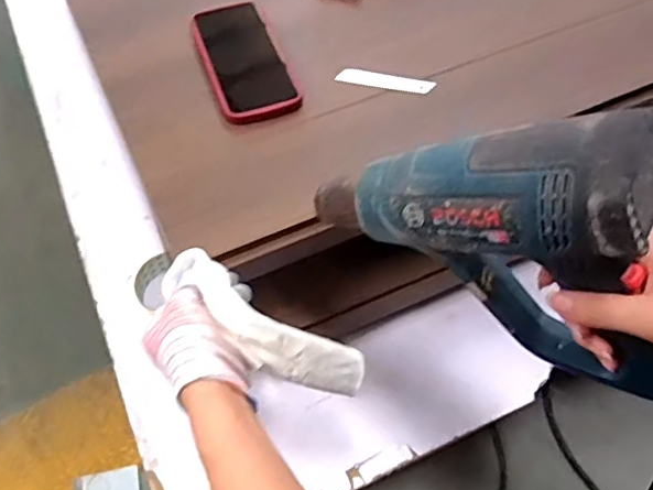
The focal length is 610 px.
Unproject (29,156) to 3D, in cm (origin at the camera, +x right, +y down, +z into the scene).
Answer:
(-57.6, -17.1, 114.7)

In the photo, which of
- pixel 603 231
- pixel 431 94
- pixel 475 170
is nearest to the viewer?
pixel 603 231

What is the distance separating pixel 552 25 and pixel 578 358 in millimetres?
416

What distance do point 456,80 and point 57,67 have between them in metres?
0.68

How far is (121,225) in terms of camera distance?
82.2cm

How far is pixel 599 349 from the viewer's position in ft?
1.29

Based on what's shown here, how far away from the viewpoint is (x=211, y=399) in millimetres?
413

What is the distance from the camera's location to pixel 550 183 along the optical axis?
32.0cm

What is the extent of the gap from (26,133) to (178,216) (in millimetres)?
776

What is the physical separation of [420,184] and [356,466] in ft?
1.32

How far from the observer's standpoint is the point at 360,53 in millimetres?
653

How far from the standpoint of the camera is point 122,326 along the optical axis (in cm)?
72.9

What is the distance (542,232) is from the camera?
0.33m

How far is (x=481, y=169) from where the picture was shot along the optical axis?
0.35 metres

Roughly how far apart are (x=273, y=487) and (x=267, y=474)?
0.40 inches

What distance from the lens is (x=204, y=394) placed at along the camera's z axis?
16.37 inches

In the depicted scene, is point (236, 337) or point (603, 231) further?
point (236, 337)

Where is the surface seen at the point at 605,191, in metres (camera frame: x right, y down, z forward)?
(0.130, -0.026, 0.298)

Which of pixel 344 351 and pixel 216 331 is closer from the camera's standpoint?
pixel 216 331

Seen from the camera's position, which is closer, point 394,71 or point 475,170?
point 475,170

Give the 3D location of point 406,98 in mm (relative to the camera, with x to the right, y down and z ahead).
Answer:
(81, -151, 634)

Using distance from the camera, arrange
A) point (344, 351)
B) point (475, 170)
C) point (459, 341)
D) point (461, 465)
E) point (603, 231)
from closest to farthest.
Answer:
point (603, 231) → point (475, 170) → point (344, 351) → point (459, 341) → point (461, 465)

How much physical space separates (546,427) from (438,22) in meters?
0.56
